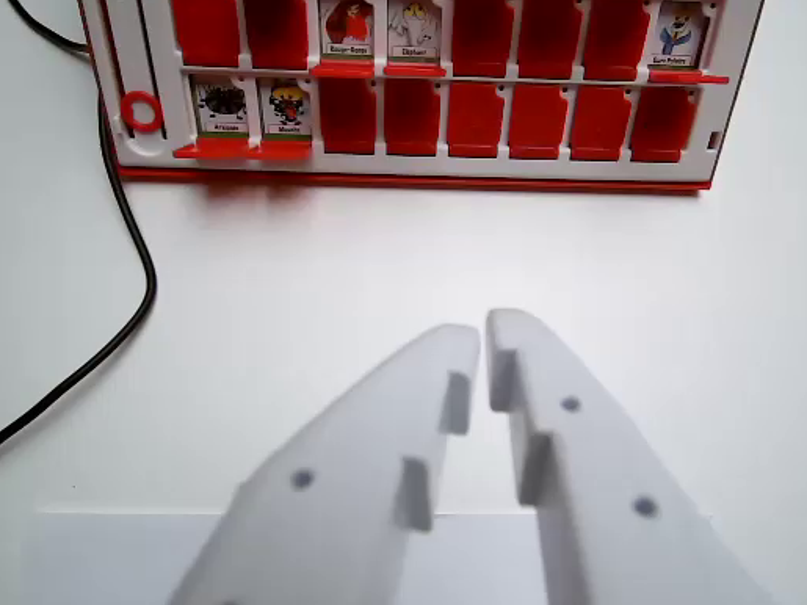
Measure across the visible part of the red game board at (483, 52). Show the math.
Actual span ≈ 30.1 cm
Opposite edges: (93, 52), (746, 52)
Span in pixels = 746 - 93 = 653 px
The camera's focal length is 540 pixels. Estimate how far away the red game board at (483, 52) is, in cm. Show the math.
Depth = focal length · actual span / span in pixels = 540 · 30.1 / 653 = 24.9 cm
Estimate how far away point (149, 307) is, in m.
0.259
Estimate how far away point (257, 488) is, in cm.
6.0
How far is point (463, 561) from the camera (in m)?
0.227
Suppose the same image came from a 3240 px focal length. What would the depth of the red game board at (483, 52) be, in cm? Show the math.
Depth = focal length · actual span / span in pixels = 3240 · 30.1 / 653 = 149.3 cm
